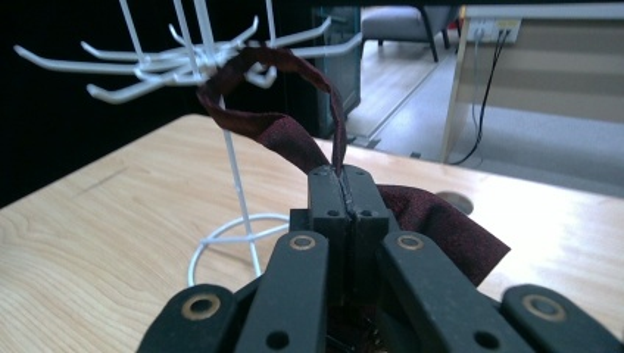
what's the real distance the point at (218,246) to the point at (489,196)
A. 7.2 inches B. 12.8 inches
B.
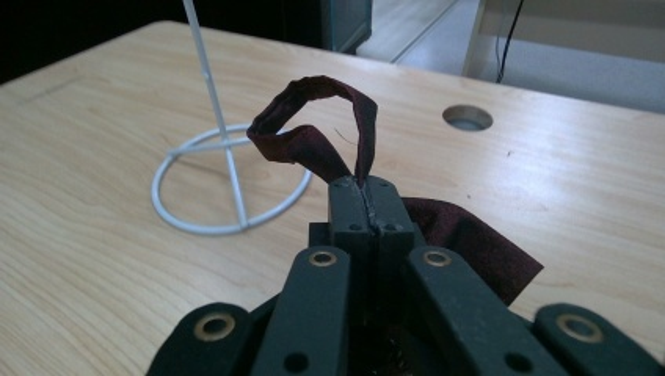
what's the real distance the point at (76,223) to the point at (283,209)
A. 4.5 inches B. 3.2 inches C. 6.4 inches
C.
